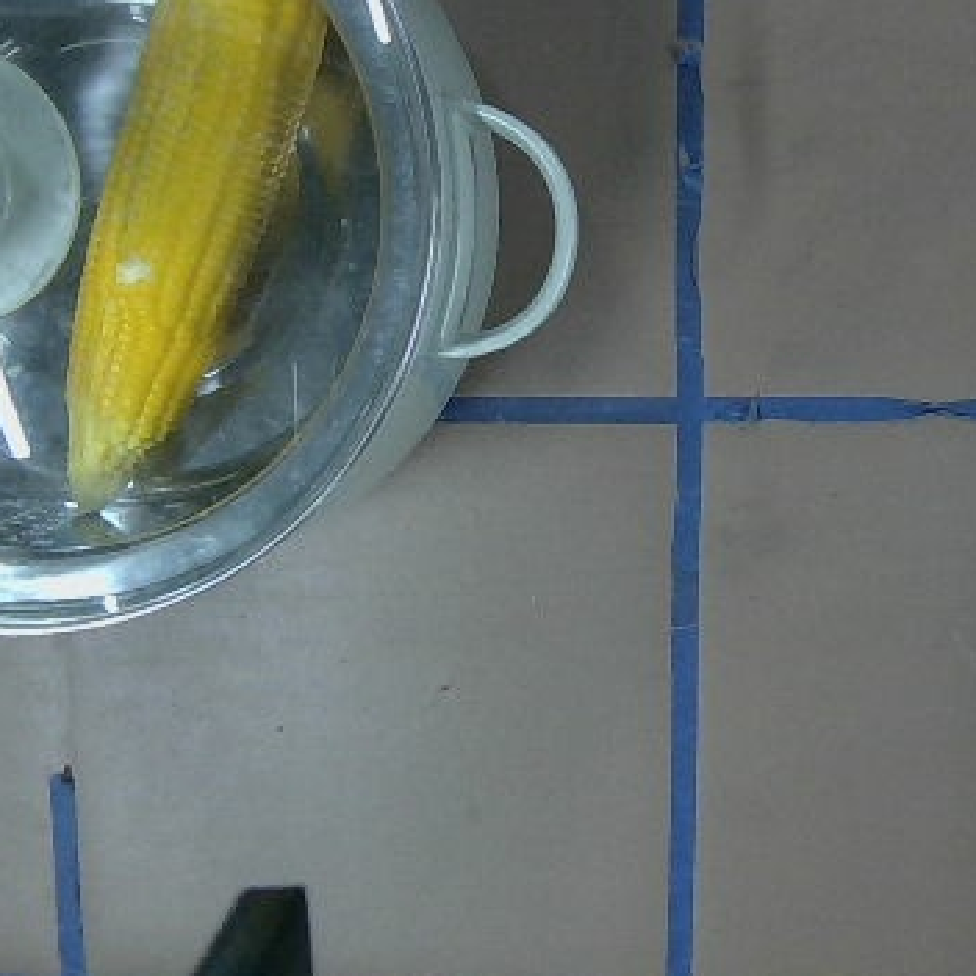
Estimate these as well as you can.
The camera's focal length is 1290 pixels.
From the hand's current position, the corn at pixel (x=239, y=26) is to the left.
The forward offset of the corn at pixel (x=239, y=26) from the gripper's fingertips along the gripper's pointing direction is 23.4 cm.
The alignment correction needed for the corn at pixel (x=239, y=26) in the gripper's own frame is 11.7 cm left and 15.4 cm up.
